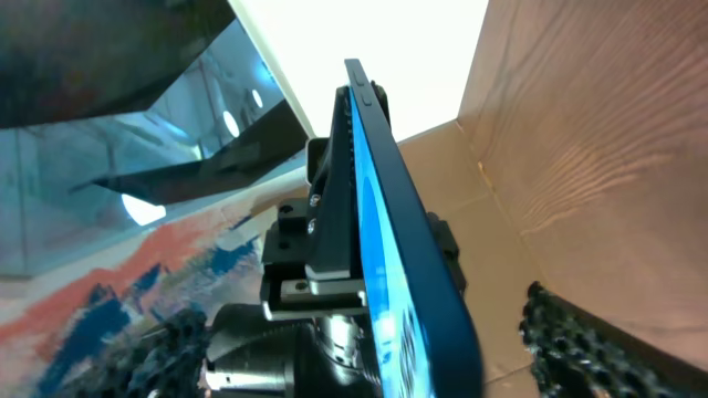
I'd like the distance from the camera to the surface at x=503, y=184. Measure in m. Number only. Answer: 0.821
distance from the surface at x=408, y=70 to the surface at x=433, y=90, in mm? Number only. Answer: 118
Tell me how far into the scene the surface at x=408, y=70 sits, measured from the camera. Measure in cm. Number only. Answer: 68.9
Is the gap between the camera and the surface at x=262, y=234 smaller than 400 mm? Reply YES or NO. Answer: NO.
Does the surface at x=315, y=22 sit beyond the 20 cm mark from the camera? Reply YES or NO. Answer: YES.
